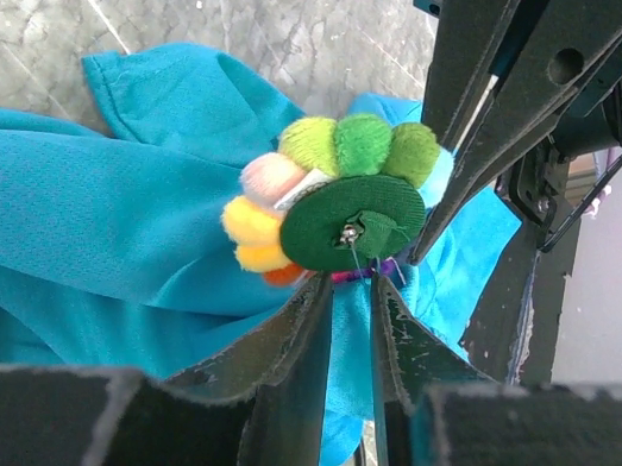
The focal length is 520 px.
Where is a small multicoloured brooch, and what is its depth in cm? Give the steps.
Pixel: (326, 214)
Endpoints: (222, 215), (451, 172)
Size in the image = sqrt((451 - 222)^2 + (215 - 172)^2) = 233 px
True size: about 6.5 cm
Distance = focal length * true size / size in the image = 520 * 6.5 / 233 = 14.5 cm
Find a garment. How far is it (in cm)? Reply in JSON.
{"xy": [52, 259], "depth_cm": 15.9}
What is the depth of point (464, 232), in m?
0.366
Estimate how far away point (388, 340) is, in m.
0.093
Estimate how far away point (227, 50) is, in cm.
26.8
